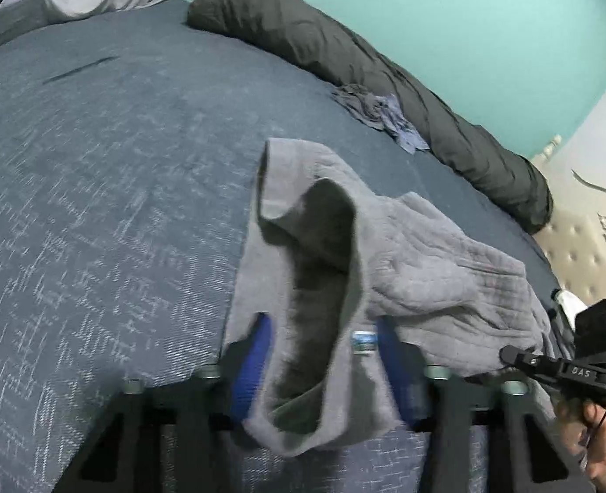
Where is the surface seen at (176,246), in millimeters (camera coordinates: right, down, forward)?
(-90, 0, 176)

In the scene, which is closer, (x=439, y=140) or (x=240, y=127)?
(x=240, y=127)

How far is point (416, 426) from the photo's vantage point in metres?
0.059

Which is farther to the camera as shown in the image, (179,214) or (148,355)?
(179,214)

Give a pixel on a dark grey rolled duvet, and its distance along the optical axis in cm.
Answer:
[366,62], 67.7 cm

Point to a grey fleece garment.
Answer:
(431,264)

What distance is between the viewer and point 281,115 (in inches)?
16.02

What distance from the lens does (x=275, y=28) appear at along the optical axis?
56.9cm

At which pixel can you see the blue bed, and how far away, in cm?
(102, 168), 17.4 cm

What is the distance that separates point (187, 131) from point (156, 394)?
0.276 m

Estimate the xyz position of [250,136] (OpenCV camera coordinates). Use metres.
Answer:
(-0.068, -0.139, 0.319)

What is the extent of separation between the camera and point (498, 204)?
37.72 inches

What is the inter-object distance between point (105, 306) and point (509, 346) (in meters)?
0.340

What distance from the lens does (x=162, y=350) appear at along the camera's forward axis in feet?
0.429

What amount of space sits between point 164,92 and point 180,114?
0.216ft

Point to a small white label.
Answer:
[363, 341]

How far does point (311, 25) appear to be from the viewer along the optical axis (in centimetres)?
59.2

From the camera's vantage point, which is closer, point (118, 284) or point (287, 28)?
point (118, 284)

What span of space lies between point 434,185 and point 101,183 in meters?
0.680

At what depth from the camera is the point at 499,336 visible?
207mm

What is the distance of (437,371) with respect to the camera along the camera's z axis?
2.81 inches
